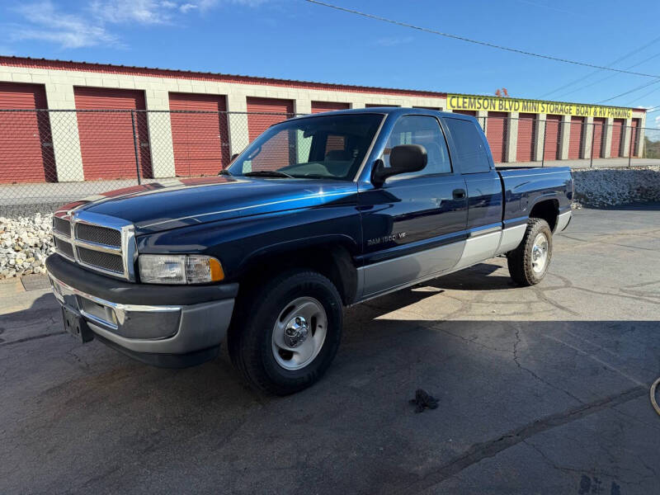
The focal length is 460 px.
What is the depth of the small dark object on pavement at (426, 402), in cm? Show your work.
Edge pixels: (414, 391), (438, 407)
True span ≈ 18.2 cm
Span in pixels = √((438 − 414)² + (407 − 391)²) = 29 px
Distance from the camera = focal length × true span ÷ span in pixels = 460 × 18.2 ÷ 29 = 288.7 cm
